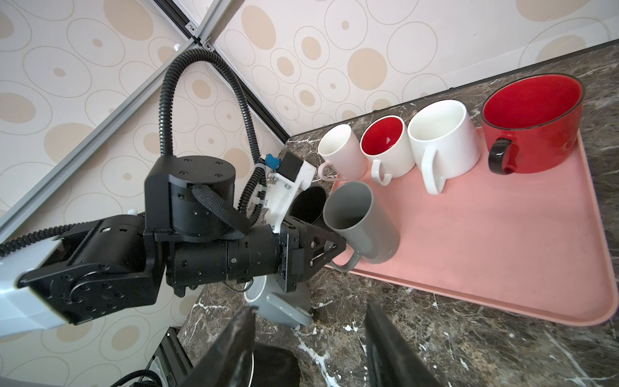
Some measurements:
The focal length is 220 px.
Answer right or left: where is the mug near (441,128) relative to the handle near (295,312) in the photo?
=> right
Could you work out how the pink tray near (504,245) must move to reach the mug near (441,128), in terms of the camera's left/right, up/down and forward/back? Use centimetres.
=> 2.4 centimeters to the left, 15.9 centimeters up and 8.7 centimeters forward
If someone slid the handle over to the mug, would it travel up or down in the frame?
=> up
